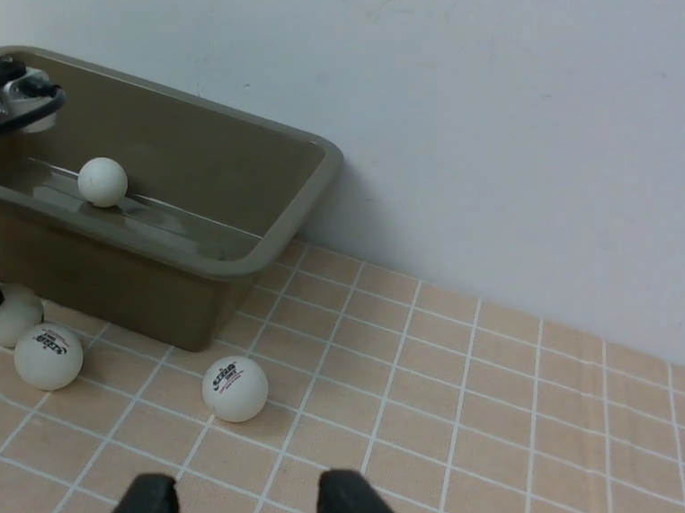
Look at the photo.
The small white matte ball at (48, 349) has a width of 39 mm.
